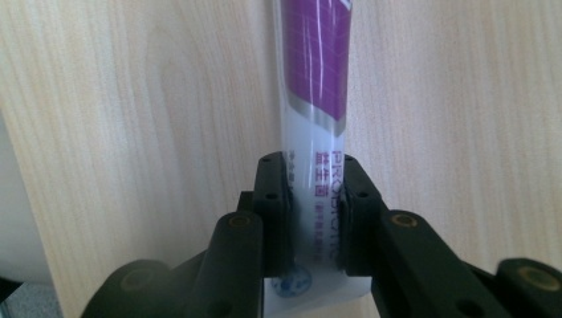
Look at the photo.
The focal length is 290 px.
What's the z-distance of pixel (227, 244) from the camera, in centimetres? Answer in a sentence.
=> In camera coordinates, pixel (227, 244) has a depth of 6.4cm.
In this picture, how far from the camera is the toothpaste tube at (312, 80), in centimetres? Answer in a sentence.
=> In camera coordinates, the toothpaste tube at (312, 80) has a depth of 7.8cm.
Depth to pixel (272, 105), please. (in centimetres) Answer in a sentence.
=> Relative to the camera, pixel (272, 105) sits at a depth of 11.5cm.
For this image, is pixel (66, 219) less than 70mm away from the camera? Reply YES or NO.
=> NO
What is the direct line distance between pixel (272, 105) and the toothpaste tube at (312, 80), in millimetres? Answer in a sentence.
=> The distance from pixel (272, 105) to the toothpaste tube at (312, 80) is 39mm.
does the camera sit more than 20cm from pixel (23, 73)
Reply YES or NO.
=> NO
